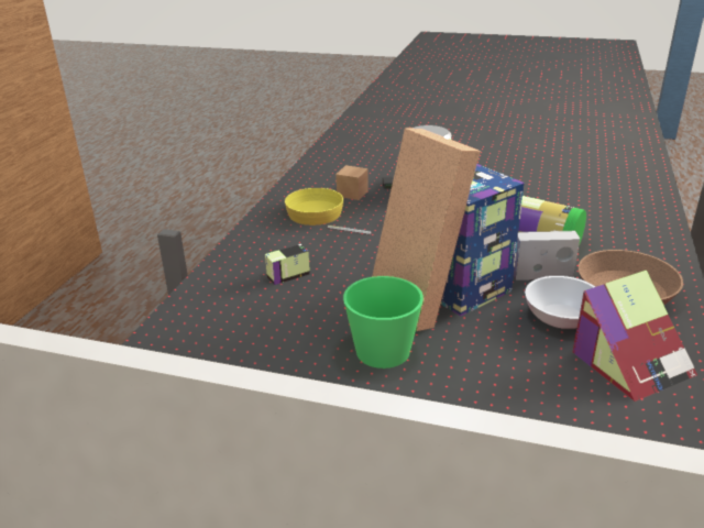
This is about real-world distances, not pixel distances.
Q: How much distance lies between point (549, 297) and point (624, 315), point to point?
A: 13 cm
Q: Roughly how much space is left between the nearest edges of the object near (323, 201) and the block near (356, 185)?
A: 3 cm
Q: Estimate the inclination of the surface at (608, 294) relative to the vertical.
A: 48 deg
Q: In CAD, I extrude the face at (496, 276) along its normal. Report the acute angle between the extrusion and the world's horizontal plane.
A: 0 deg
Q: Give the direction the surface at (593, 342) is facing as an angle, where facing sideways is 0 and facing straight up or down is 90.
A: 0 deg
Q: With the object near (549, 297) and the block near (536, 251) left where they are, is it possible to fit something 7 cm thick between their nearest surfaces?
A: no
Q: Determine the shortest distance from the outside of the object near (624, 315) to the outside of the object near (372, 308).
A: 18 cm
